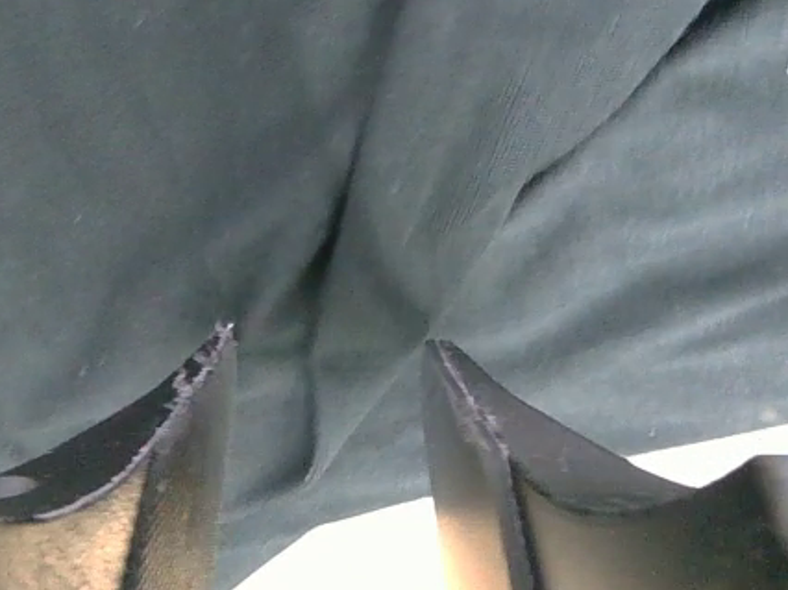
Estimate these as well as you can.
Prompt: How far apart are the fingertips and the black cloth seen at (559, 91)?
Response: 6.6 centimetres in a straight line.

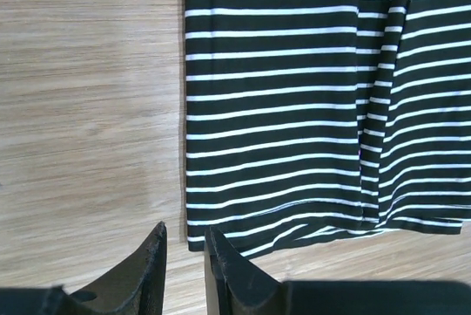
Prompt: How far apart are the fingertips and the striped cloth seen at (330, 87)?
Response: 11.9 centimetres in a straight line.

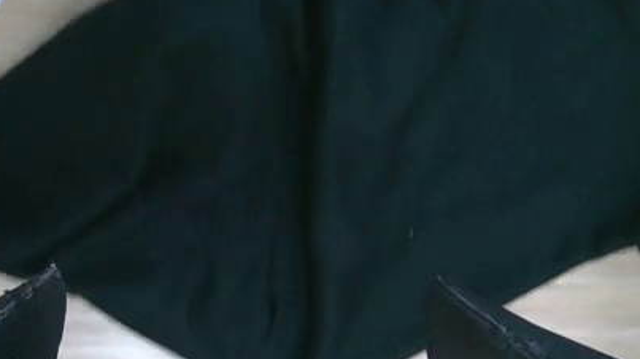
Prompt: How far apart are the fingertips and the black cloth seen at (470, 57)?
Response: 19.4 centimetres in a straight line.

